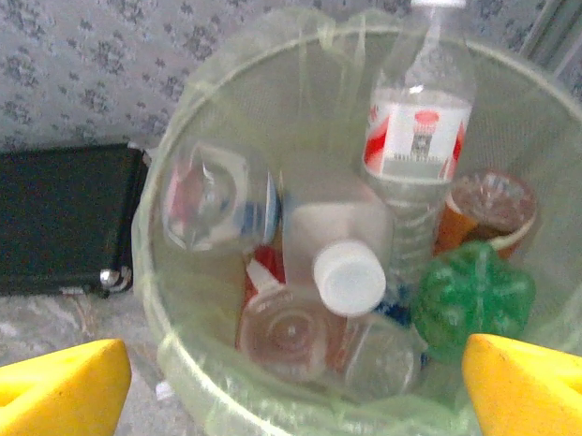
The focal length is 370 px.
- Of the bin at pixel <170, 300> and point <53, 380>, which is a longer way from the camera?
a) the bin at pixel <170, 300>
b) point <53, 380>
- a) the bin at pixel <170, 300>
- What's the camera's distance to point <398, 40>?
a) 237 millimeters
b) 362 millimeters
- a) 237 millimeters
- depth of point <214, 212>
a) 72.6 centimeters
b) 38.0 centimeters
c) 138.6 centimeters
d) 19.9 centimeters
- d) 19.9 centimeters
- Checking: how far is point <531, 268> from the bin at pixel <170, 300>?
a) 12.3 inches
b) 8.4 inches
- b) 8.4 inches
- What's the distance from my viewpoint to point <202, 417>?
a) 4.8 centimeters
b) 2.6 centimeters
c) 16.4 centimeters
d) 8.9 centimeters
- c) 16.4 centimeters
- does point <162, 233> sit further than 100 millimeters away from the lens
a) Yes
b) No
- a) Yes
